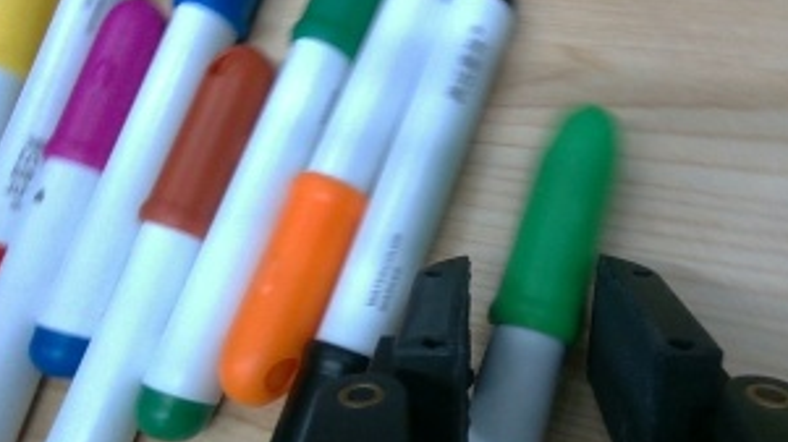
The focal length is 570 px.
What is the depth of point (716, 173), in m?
0.12
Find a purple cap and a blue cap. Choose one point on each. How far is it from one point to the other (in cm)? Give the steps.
Purple cap: pixel (119, 56), depth ~ 13.6 cm
Blue cap: pixel (58, 349), depth ~ 11.9 cm
Gap in the image plane ~ 6.9 cm
Depth gap = 13.6 - 11.9 = 1.7 cm
Distance = sqrt(gap in the image plane**2 + depth gap**2) = sqrt(6.9**2 + 1.7**2) = 7.1 cm
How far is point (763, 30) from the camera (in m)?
0.12
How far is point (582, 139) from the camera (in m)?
0.11
